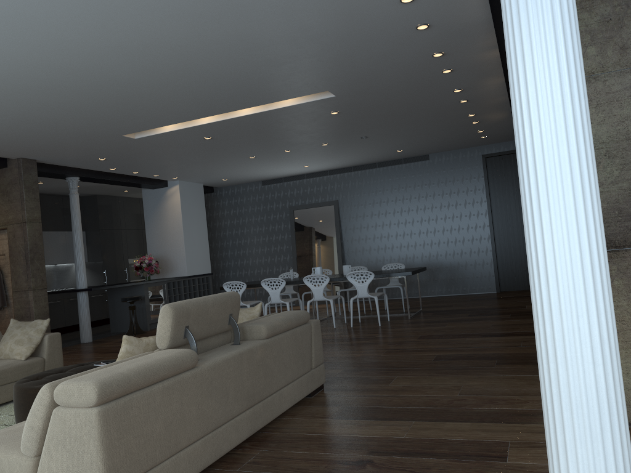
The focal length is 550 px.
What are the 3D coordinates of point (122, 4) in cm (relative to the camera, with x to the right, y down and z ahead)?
(-134, -161, 378)

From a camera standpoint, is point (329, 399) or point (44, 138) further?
point (44, 138)

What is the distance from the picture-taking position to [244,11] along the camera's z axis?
4.07m

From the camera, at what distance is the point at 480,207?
36.5 ft

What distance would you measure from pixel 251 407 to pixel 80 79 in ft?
11.6

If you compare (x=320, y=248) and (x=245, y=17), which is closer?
(x=245, y=17)

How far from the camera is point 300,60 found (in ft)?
17.1

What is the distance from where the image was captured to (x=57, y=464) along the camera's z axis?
239cm

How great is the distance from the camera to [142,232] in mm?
13850

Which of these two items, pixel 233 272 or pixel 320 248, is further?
pixel 233 272

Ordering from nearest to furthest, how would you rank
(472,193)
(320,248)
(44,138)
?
1. (44,138)
2. (472,193)
3. (320,248)

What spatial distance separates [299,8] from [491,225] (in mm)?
7992

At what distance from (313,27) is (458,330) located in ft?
13.8

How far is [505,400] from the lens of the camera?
3.79 metres

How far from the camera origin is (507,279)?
36.2ft

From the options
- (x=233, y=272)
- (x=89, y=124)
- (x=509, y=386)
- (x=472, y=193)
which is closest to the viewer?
(x=509, y=386)

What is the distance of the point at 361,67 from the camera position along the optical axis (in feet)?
18.4

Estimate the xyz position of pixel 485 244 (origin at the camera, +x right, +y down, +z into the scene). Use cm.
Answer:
(346, 17, 1110)

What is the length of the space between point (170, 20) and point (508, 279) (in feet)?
29.2

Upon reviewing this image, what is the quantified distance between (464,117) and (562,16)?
24.5 ft

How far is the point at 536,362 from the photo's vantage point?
4.82 meters

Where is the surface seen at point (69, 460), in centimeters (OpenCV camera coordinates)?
(-106, 97, 236)

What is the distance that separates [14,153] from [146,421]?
662 cm
